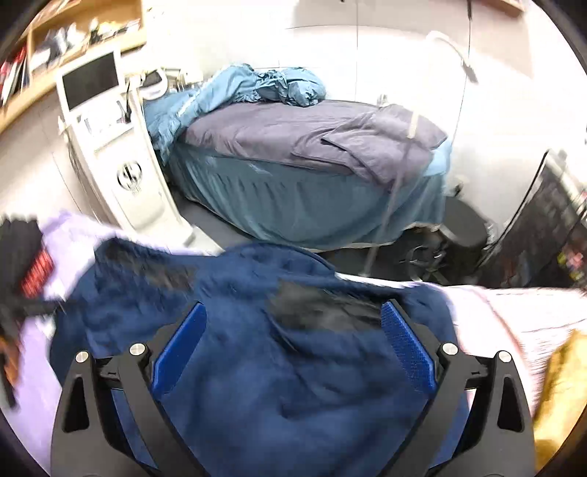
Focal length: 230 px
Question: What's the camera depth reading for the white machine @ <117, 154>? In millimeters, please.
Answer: Looks like 755mm.

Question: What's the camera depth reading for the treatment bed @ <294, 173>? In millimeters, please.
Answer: Looks like 736mm.

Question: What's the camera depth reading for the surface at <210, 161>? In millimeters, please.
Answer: Looks like 1046mm.

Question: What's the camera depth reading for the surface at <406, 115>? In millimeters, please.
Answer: Looks like 693mm.

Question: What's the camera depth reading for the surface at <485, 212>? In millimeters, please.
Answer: Looks like 858mm.

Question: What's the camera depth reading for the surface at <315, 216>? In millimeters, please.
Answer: Looks like 825mm.

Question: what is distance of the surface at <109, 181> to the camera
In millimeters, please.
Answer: Close to 769mm.

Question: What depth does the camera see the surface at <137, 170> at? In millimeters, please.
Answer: It's 883mm away.

